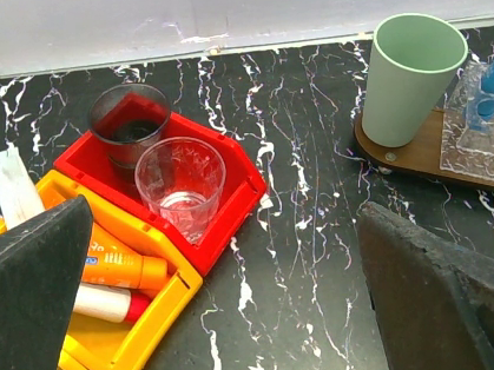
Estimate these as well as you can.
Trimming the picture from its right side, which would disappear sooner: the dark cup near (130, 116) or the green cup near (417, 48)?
the green cup
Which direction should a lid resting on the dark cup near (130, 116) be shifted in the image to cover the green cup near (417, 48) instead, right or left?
right
